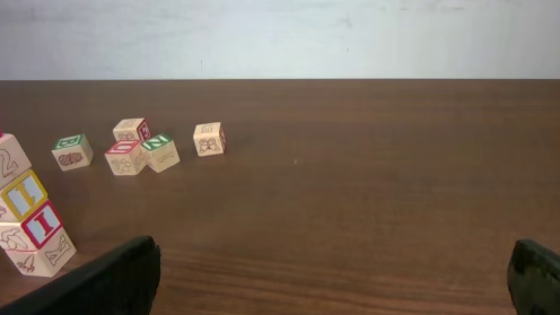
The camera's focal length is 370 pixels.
Quick one: lateral offset from the jaws to the green-faced cube at x=158, y=147? Measure in meters.
=> About 0.201 m to the left.
Work out how far the gripper fingertips are from the red-faced cube at x=125, y=157. Measure in meters.
=> Something like 0.393 m.
What is the forward (approach-axis) distance from the jaw tips to the baseball-print block at x=2, y=163? Measure in meters.
=> 0.155 m forward.
Say whether the arm needs to shift left or right to align with the baseball-print block at x=2, y=163.
=> Left!
How far forward until the jaws are level with the green-faced cube at x=158, y=147? Measure in meters.
=> 0.295 m along the approach axis.
